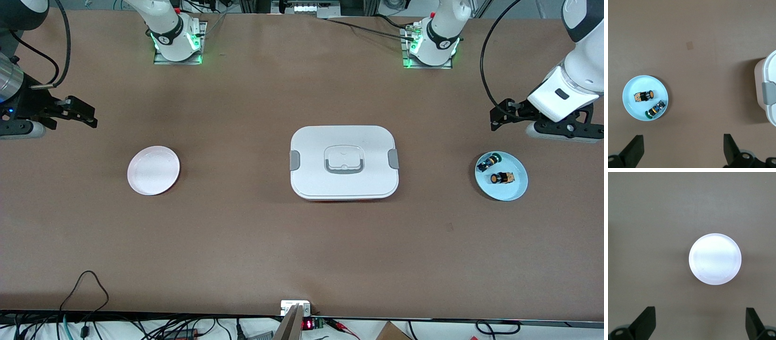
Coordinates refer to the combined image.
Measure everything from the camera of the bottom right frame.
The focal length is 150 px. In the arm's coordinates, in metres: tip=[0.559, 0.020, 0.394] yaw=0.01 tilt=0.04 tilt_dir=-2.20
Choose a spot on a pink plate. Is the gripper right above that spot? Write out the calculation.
Pink plate: pixel (714, 259)
Going straight down, the gripper lands at: (710, 255)
Error right in the picture ≈ 0.015 m
Error up in the picture ≈ -0.013 m
Picture right, in the arm's axes = (cos(yaw), sin(yaw)) = (cos(0.01), sin(0.01)) = (1.000, 0.010)
Picture up, in the arm's axes = (-sin(yaw), cos(yaw)) = (-0.010, 1.000)
Move = error right × picture right + error up × picture up = 0.015 × (1.000, 0.010) + (-0.013) × (-0.010, 1.000) = (0.015, -0.013) m
Target = tip + move = (0.559, 0.020) + (0.015, -0.013) = (0.574, 0.007) m
Distance to move = √(0.015² + (-0.013)²) = 0.01985 m
Lined up (within 0.02 m)? 0.01985 < 0.02, so yes
